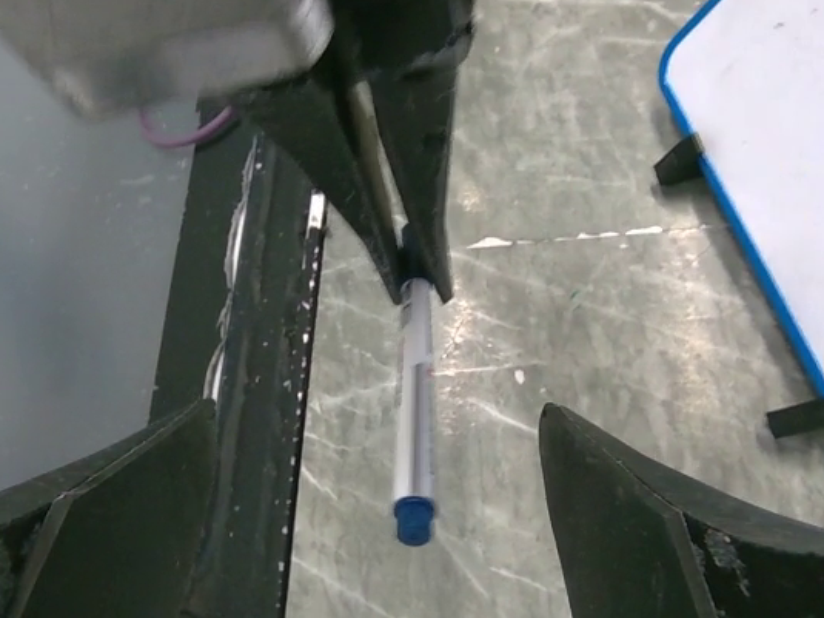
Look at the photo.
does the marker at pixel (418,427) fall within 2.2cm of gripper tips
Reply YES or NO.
YES

